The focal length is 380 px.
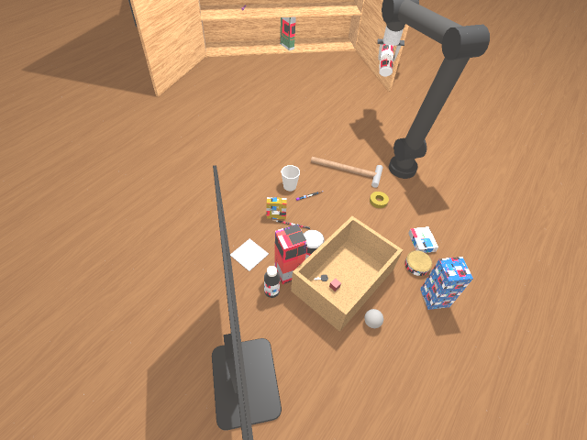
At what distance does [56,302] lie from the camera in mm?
1167

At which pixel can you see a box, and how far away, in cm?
(289, 251), 110.0 cm

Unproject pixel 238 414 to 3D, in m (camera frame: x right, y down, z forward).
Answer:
(-0.144, 0.505, 0.986)

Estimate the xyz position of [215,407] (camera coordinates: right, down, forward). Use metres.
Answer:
(-0.207, 0.495, 1.003)

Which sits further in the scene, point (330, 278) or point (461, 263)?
point (330, 278)

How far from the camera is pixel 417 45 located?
229.5cm

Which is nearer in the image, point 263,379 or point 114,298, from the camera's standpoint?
point 263,379

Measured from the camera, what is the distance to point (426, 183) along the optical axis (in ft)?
5.118

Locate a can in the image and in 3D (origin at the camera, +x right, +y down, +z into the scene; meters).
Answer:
(418, 263), at (0.419, 0.146, 1.273)

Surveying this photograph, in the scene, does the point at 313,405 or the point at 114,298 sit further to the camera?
the point at 114,298

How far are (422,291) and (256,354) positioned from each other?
567 millimetres

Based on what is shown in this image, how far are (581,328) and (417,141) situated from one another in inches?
31.81

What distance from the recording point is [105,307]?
3.814 feet

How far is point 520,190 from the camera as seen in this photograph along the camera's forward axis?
5.124ft

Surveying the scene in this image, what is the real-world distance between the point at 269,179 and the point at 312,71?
84.4 centimetres

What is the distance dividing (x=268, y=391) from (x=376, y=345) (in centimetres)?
34.4

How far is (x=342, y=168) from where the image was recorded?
5.147 ft

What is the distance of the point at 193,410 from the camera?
0.997 m

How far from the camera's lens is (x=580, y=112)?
1.931m

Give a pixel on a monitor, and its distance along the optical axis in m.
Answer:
[253,357], 1.078 m

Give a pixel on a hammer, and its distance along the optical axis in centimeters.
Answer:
(352, 170), 156.1 centimeters
